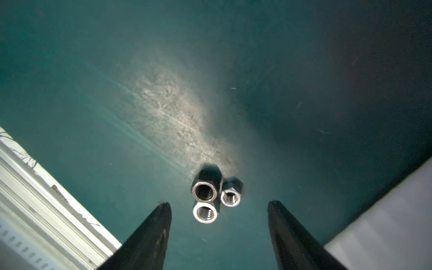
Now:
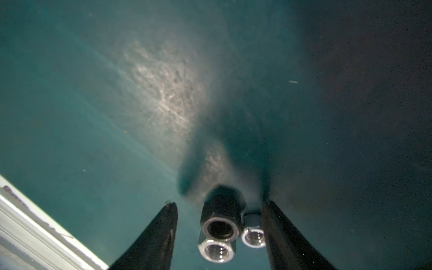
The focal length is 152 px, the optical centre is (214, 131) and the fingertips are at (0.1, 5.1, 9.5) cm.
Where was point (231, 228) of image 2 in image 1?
[211, 189]
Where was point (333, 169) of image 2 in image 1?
[272, 141]
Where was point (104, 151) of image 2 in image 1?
[124, 147]
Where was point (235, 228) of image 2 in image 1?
[213, 189]
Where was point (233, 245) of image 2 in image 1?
[216, 206]
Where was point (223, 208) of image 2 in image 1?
[205, 177]
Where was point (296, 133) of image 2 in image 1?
[243, 119]
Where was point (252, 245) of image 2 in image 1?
[228, 204]
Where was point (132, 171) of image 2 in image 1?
[143, 159]
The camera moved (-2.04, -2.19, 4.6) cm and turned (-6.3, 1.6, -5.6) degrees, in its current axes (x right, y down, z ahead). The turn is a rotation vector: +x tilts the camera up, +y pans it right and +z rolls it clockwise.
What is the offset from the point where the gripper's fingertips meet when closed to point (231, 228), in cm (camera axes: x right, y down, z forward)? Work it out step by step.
Match in image 1: (211, 189)
Lens distortion: small
Without the rotation = (211, 189) rotated by (6.3, -1.6, 5.6) degrees = (202, 170)
Shift in y = 170 − 228 = -58 px
Pixels from centre = 170 − 131 = 39 px
Depth = (focal length × move down − pixels from centre × move ahead) ÷ shift = (152 × (-2.19) − 39 × 4.6) ÷ (-58) = (-332.88 − 179.4) ÷ (-58) = -512.28 ÷ (-58) = 8.8 cm
Right of the camera ≈ 1.0 cm
Down from the camera ≈ 5.3 cm
Offset = (right, down, depth) − fingertips = (1.0, 5.3, 8.8) − (0.1, 5.1, 9.5) = (0.9, 0.2, -0.7) cm
Is that point where the fingertips would close? yes
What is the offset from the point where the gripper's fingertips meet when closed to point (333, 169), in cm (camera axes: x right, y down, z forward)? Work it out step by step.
Match in image 1: (272, 141)
Lens distortion: small
Without the rotation = (272, 141) rotated by (6.3, -1.6, 5.6) degrees = (267, 130)
Shift in x = 267 − 333 = -66 px
Pixels from centre = 267 − 214 = 53 px
Depth = (focal length × move right − pixels from centre × move ahead) ÷ shift = (152 × (-2.04) − 53 × 4.6) ÷ (-66) = (-310.08 − 243.8) ÷ (-66) = -553.88 ÷ (-66) = 8.4 cm
Right of the camera = (x − centre x) × depth ÷ focal length = (333 − 214) × 8.4 ÷ 152 = 6.6 cm
Down from the camera = (y − centre y) × depth ÷ focal length = (169 − 131) × 8.4 ÷ 152 = 2.1 cm
Offset = (right, down, depth) − fingertips = (6.6, 2.1, 8.4) − (0.1, 5.1, 9.5) = (6.5, -3.0, -1.1) cm
Is that point where the fingertips would close? no
